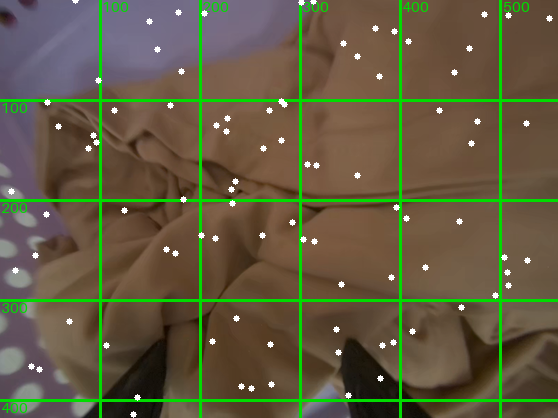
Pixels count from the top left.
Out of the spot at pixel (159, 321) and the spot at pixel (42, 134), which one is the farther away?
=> the spot at pixel (42, 134)
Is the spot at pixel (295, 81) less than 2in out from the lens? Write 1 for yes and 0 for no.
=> 0
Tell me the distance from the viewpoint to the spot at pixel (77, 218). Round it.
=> 4in
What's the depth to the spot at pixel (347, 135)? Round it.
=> 4in
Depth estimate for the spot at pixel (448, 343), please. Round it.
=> 4in
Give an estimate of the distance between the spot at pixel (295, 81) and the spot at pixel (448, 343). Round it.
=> 5in
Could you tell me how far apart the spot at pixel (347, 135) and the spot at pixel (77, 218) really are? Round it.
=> 5in
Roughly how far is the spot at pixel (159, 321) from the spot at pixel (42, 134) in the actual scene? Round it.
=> 4in
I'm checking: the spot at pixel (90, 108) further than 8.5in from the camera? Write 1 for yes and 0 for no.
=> 0
